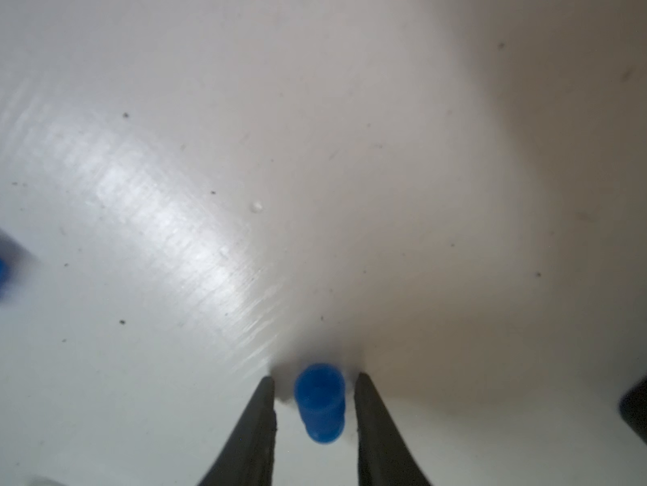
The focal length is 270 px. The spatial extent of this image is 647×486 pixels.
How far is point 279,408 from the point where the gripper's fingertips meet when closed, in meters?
0.02

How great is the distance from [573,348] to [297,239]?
111 millimetres

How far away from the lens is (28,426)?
0.325 feet

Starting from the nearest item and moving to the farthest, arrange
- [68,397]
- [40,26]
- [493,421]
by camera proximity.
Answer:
1. [40,26]
2. [68,397]
3. [493,421]

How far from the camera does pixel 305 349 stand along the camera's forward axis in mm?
100

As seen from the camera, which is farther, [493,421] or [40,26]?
[493,421]

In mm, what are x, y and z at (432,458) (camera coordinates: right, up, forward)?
(48, -88, 124)

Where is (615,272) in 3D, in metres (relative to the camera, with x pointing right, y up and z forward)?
(0.098, -0.009, 0.098)

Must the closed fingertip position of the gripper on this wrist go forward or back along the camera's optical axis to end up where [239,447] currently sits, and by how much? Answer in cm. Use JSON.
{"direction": "back", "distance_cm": 3.1}

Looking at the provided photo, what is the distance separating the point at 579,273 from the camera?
0.318ft

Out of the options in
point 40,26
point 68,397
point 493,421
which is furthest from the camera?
point 493,421

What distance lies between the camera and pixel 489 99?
0.247 ft

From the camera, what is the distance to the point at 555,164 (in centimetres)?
8.3

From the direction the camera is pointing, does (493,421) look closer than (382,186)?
No

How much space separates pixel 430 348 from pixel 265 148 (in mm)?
87

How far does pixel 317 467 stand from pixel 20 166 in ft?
0.48

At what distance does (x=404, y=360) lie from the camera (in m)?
0.10

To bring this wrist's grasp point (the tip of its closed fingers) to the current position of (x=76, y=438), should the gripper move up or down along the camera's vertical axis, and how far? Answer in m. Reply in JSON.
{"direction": "down", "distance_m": 0.023}

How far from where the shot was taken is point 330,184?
3.11 inches

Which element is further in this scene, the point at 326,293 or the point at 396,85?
the point at 326,293

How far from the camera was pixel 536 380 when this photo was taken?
113 millimetres

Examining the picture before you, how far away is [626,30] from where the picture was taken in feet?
0.24

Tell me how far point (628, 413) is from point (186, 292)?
0.545ft

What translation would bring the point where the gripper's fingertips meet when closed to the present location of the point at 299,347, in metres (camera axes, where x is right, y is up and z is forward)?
(-0.004, 0.014, 0.003)

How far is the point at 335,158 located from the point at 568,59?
0.213 feet

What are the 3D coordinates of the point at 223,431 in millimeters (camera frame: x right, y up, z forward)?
(-41, -71, 109)

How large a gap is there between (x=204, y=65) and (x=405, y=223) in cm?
6.9
